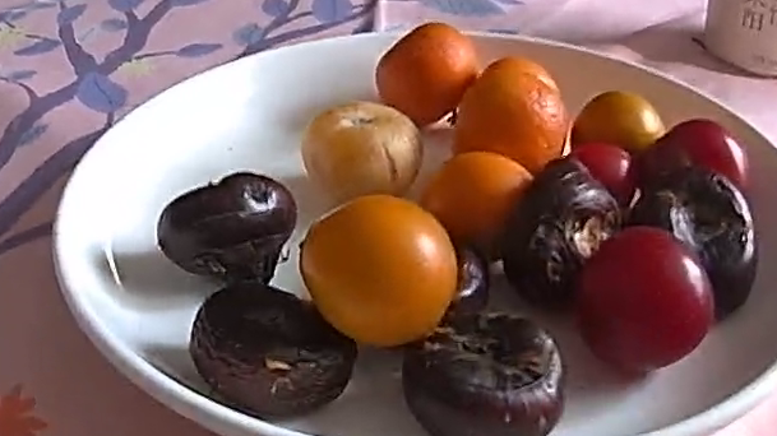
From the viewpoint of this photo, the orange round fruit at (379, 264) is 185 mm away.
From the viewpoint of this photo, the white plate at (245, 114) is 325 mm away.
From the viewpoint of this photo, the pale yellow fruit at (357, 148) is 265 mm away.
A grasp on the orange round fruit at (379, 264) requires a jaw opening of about 38 mm.
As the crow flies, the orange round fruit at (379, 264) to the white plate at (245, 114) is 162 mm.
